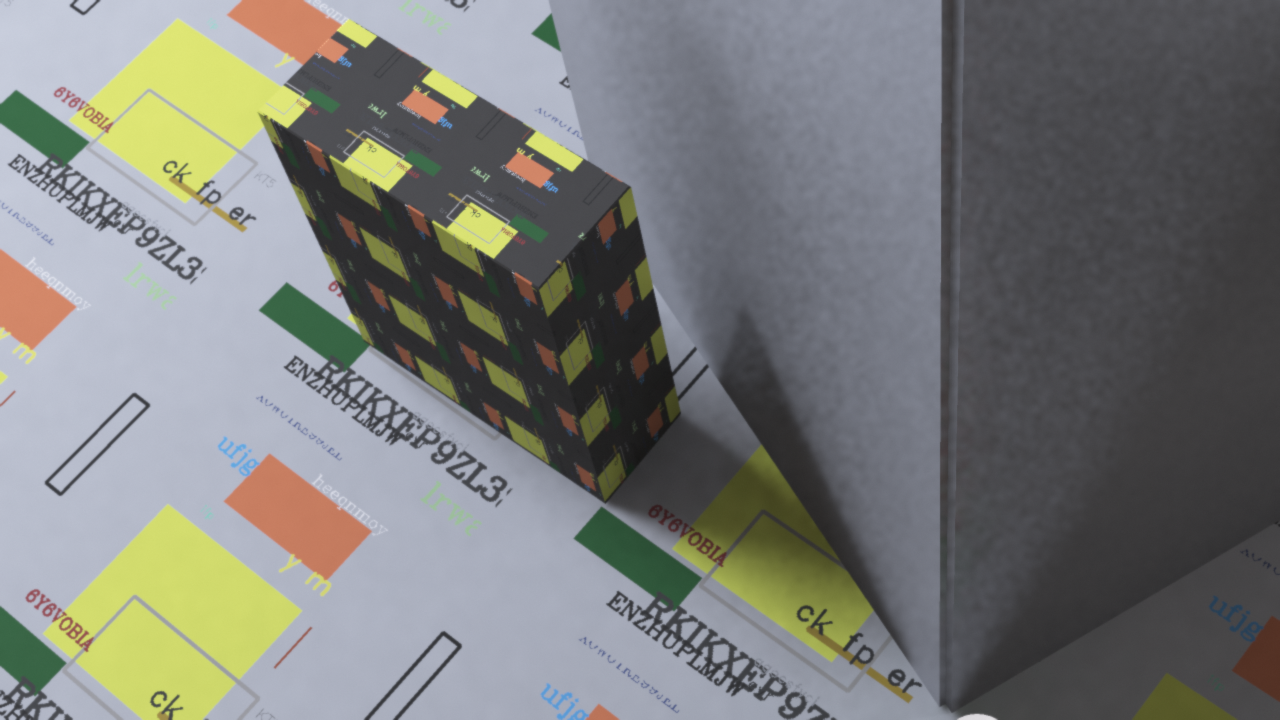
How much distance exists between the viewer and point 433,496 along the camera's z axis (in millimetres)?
1142

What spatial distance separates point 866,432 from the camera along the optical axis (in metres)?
0.904

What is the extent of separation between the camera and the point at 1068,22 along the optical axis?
0.609 meters

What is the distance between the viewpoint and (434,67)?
1283 millimetres

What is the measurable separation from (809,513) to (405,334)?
0.231 m

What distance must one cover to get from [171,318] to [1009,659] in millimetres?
508

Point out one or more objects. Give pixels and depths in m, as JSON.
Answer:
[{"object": "box", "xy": [480, 255], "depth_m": 0.954}]

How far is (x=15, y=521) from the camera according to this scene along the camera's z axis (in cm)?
116.5

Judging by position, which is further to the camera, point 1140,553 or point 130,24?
point 130,24

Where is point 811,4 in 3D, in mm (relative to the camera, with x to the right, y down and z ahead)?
(54, -113, 683)

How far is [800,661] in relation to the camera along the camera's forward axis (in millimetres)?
1072

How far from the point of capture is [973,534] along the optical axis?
2.884ft

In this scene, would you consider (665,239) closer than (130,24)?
Yes

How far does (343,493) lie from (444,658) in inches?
4.46

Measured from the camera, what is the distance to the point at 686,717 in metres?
1.065

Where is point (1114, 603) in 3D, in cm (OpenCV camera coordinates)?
(23.1, 11.8, 104.6)

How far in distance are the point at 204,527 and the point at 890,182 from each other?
56.7 centimetres

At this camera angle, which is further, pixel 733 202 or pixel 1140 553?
pixel 1140 553
